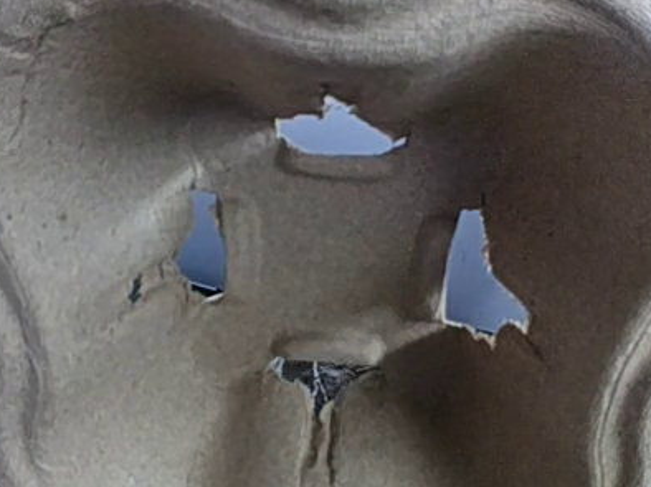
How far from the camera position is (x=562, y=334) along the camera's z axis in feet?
0.241

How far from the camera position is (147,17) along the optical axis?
55mm

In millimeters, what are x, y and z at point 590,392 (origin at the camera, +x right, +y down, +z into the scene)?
(35, 19, 67)

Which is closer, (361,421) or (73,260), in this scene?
(73,260)

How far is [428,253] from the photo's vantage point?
99mm

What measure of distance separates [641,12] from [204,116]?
61 mm

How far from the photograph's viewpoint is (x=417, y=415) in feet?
0.327

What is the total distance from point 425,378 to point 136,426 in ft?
0.172

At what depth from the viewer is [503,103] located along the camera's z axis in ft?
0.232

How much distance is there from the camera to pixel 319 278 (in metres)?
0.103

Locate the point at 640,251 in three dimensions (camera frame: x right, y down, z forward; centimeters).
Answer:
(3.8, 0.0, 6.1)

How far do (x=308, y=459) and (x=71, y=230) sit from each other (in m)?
0.053

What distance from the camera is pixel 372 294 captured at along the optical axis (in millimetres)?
103

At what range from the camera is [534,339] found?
0.079 meters

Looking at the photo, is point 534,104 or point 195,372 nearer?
point 534,104

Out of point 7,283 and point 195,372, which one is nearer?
point 7,283

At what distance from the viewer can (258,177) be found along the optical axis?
9.5 centimetres

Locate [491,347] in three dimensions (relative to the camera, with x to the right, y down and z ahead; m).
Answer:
(0.027, 0.017, 0.089)

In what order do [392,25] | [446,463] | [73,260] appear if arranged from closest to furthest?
[392,25] < [73,260] < [446,463]

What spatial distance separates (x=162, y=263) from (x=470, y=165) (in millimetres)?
53

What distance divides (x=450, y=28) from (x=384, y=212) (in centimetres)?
4.8

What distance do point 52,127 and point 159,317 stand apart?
41mm

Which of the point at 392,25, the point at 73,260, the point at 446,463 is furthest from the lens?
the point at 446,463
